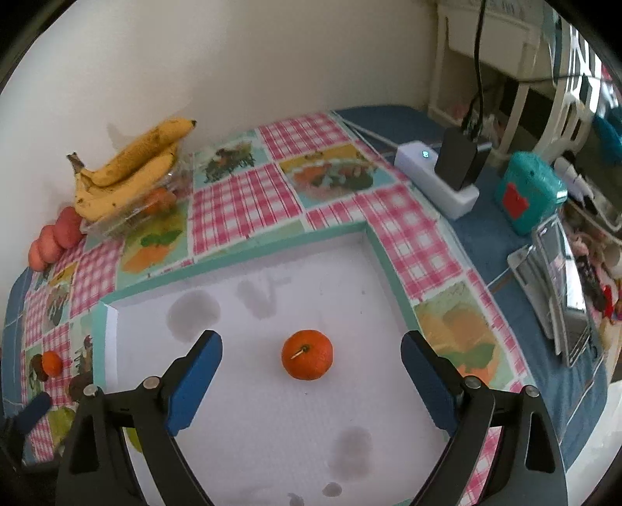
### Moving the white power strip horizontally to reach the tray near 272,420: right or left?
left

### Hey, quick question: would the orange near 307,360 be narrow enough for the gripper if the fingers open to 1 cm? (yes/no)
No.

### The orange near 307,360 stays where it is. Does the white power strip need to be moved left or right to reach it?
left

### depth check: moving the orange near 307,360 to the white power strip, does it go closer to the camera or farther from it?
farther

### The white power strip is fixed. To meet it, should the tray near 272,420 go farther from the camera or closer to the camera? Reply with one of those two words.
farther

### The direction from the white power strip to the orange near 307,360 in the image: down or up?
down

